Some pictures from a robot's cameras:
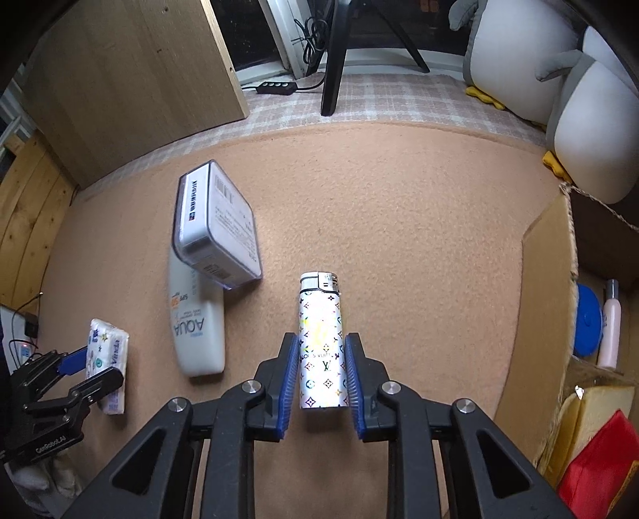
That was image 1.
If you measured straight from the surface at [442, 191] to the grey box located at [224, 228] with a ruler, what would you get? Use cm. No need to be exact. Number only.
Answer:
16
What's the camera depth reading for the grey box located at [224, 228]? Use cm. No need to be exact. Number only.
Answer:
14
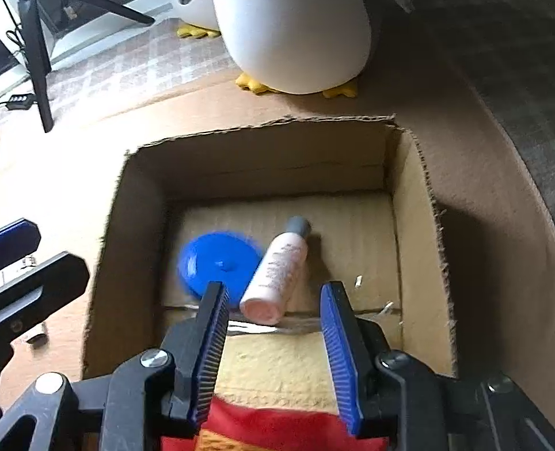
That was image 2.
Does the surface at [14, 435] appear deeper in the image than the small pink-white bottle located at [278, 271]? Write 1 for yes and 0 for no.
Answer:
0
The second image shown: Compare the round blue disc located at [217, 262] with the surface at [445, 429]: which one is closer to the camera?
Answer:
surface at [445, 429]
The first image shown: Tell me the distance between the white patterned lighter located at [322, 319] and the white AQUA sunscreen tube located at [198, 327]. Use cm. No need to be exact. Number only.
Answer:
9
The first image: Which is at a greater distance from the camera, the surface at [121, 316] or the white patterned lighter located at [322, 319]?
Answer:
surface at [121, 316]
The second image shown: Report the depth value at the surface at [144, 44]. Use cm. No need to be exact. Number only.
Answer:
38
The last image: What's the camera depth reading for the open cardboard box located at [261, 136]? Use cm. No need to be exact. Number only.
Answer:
20
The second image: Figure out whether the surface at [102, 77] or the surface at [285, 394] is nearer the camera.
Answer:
surface at [285, 394]
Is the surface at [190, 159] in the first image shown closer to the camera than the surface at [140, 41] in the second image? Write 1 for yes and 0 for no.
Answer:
1
